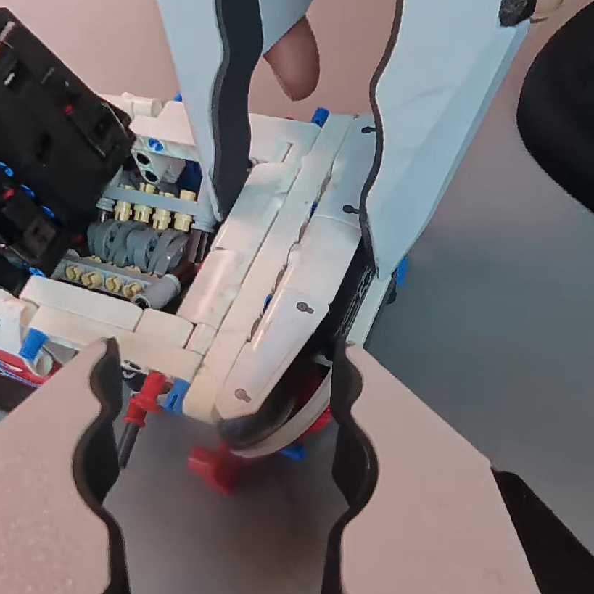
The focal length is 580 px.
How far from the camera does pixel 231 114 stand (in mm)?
163

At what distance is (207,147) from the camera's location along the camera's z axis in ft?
0.532

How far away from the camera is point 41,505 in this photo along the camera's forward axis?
0.077 metres

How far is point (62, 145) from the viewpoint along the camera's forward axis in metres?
0.171

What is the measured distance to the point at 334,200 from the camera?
0.563 feet

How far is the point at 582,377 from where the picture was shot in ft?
0.570
